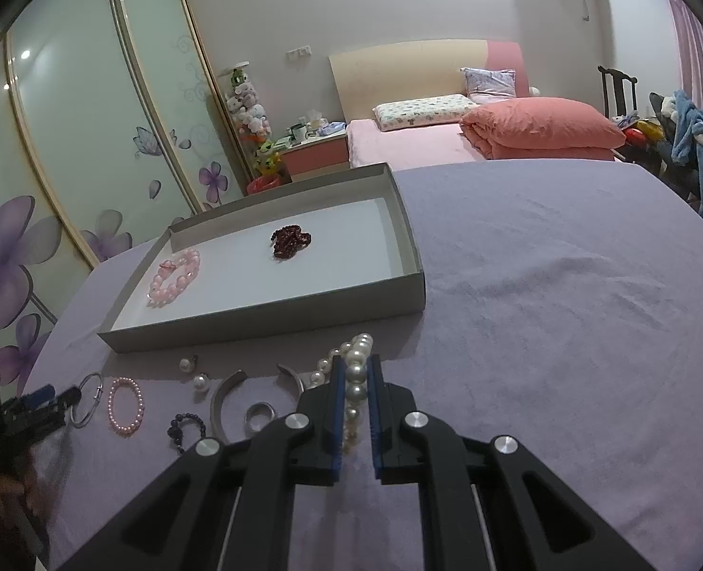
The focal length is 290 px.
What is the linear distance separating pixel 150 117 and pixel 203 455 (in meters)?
1.701

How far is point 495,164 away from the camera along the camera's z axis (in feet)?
1.126

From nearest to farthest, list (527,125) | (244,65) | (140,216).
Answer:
(527,125) → (140,216) → (244,65)

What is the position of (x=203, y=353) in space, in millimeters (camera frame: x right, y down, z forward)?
(-121, 54, 212)

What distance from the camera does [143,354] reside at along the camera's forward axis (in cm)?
22.8

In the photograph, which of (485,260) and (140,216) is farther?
(140,216)

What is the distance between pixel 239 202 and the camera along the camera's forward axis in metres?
0.351

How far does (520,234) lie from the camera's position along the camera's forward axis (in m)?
0.228

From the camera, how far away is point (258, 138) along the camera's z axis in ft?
6.061

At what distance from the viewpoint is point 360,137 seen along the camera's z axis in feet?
5.153

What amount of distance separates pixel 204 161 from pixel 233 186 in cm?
38.2

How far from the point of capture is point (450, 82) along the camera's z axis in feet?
5.357

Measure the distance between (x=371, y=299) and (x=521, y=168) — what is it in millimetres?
308

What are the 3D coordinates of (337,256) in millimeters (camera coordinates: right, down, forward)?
(-12, -26, 260)

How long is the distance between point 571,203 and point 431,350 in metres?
0.249

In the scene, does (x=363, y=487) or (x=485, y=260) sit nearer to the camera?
(x=363, y=487)

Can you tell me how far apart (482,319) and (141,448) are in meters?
0.268

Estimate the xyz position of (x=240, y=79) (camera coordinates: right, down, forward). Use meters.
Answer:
(-0.777, -1.436, 1.546)

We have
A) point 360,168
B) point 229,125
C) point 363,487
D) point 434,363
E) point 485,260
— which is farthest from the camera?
point 229,125

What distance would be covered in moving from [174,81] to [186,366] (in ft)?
6.278

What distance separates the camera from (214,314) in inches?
7.42

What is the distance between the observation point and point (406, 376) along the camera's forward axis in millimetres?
162

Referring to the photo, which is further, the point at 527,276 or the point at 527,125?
the point at 527,125
